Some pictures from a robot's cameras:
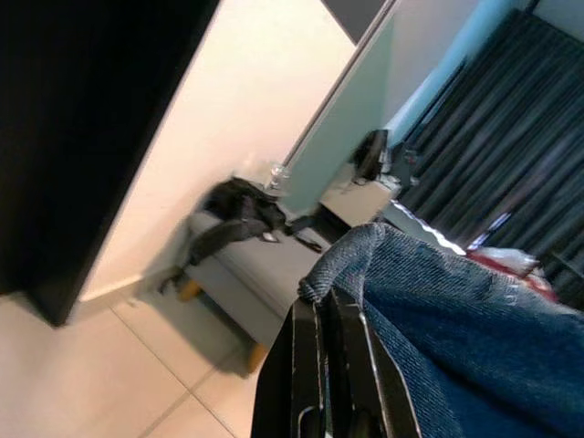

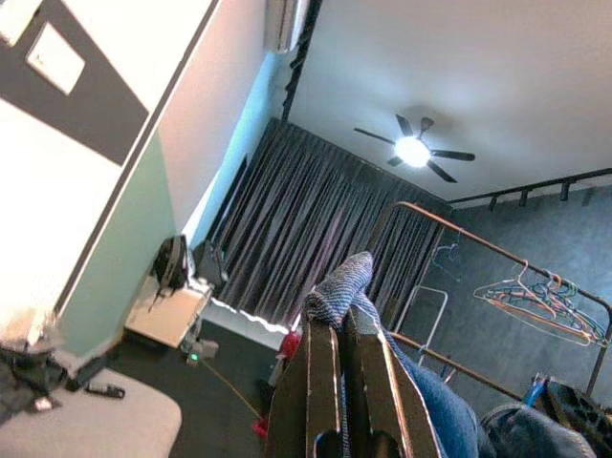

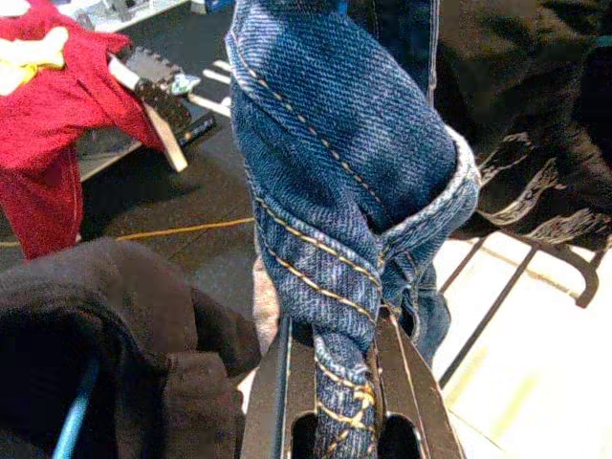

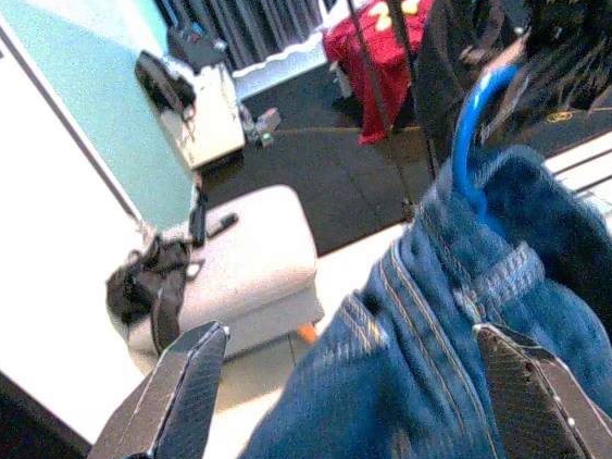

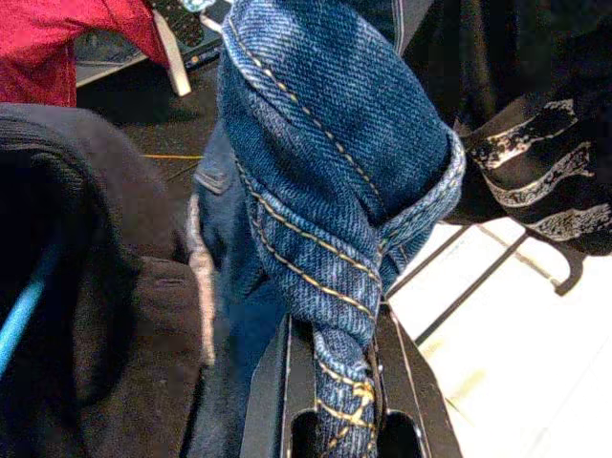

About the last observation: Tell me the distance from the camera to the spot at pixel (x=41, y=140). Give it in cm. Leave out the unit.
12.8

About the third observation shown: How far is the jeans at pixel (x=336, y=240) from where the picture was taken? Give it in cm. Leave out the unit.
7.7

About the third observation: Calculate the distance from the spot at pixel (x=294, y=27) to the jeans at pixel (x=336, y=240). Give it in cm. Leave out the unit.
4.1

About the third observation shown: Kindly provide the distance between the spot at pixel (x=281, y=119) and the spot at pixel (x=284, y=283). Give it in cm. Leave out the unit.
3.3

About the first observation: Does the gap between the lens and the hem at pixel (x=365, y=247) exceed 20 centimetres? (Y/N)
N

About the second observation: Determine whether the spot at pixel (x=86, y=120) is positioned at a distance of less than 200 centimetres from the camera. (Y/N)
Y

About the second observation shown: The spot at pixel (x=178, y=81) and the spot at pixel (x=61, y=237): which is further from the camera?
spot at pixel (x=178, y=81)

